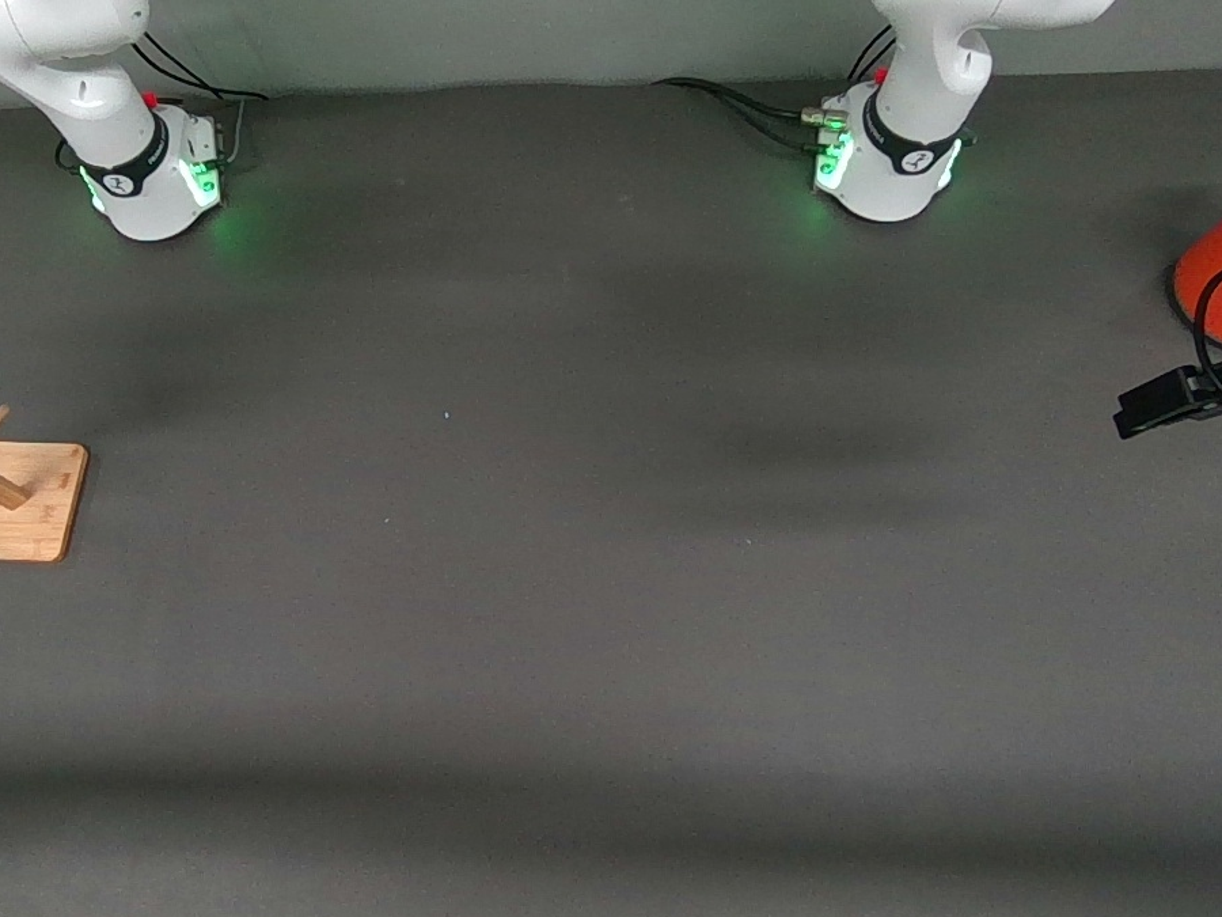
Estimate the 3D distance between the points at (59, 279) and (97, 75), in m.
0.313
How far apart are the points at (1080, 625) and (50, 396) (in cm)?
131.1
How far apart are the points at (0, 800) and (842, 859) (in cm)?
93.6
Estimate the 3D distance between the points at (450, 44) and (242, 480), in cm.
69.8
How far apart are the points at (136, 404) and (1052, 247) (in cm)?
125.1
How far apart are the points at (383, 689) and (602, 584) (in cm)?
28.7
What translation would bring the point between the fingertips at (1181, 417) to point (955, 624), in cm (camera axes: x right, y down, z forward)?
0.1, 21.2, 34.1
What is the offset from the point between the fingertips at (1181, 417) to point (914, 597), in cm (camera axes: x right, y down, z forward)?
-4.0, 18.2, 35.7
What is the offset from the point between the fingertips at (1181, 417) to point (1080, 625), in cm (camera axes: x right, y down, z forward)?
14.0, 21.2, 33.3
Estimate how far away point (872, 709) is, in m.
0.998
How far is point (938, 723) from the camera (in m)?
0.989
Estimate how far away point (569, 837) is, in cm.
97.1
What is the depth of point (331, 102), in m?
1.341
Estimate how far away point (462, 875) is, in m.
0.961
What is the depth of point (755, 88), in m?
1.314
